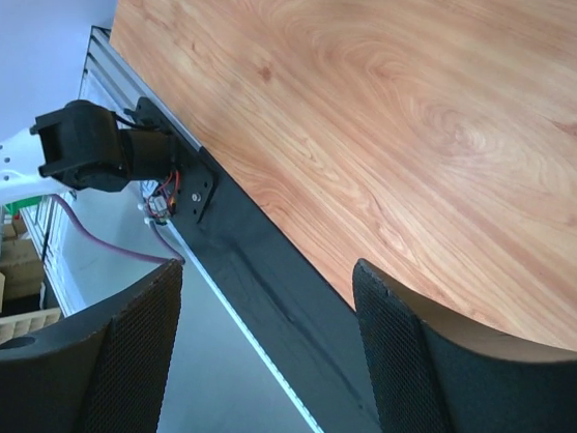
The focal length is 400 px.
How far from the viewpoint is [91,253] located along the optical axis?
2.399 feet

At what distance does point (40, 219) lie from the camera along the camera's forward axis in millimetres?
937

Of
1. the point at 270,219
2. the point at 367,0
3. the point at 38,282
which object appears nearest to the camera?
the point at 367,0

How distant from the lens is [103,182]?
1.367ft

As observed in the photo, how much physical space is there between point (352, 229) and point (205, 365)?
29.0cm

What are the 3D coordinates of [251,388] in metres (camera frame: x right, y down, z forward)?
(-0.042, 0.193, 0.447)

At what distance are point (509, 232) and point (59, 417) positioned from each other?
0.268 meters

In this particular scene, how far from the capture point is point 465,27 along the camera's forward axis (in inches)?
10.43

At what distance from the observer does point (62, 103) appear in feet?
2.258

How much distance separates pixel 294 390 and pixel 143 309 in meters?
0.337

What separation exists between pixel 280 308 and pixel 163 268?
0.289 metres

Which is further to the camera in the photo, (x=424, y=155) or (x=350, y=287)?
(x=350, y=287)

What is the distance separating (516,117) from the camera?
0.824 ft

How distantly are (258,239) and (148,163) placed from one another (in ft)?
0.531

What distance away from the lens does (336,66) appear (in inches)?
13.22

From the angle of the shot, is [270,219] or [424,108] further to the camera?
[270,219]

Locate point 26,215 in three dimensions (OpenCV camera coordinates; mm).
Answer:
(-694, -1, 1023)

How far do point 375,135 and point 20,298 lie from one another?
4.632 meters

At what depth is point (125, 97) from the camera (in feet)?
1.925

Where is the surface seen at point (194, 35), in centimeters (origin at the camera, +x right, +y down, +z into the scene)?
(-11.1, -21.2, 46.2)

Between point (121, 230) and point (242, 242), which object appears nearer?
point (242, 242)

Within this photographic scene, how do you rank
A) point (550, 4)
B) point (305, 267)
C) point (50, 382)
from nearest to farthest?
point (50, 382)
point (550, 4)
point (305, 267)

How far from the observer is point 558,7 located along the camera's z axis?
9.12 inches
